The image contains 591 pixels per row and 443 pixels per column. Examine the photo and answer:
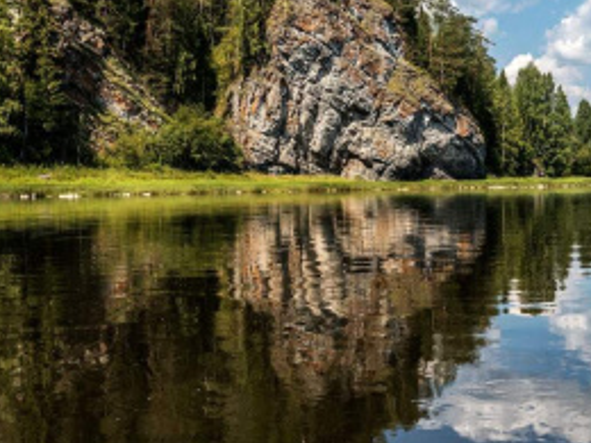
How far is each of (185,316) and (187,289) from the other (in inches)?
131

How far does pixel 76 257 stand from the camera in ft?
79.0

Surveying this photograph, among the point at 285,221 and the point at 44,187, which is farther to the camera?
the point at 44,187

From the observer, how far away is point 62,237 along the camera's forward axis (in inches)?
1222

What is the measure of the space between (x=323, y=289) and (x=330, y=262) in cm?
542

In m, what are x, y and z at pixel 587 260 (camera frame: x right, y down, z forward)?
(9.33, 1.25, 22.79)

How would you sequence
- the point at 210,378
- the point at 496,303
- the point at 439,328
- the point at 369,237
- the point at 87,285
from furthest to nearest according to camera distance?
the point at 369,237 > the point at 87,285 > the point at 496,303 > the point at 439,328 > the point at 210,378

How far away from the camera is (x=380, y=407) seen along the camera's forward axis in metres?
8.73

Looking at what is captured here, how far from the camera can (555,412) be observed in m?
8.28

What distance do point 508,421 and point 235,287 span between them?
10.5 metres

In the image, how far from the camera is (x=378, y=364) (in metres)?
10.6

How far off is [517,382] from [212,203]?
57.9m

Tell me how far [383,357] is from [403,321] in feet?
8.96

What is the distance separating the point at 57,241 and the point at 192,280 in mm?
11839

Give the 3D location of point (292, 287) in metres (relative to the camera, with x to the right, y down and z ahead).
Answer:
(0.01, 1.54, 17.96)

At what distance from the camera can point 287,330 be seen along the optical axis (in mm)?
12983

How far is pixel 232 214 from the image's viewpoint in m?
48.4

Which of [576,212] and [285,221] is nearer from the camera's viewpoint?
[285,221]

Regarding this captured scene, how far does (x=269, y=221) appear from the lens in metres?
42.1

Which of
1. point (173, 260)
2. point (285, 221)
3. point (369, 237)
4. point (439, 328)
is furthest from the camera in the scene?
point (285, 221)

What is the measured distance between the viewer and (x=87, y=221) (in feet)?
132

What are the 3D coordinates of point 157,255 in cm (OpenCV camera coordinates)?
(-416, 103, 2457)

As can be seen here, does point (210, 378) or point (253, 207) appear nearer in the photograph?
point (210, 378)
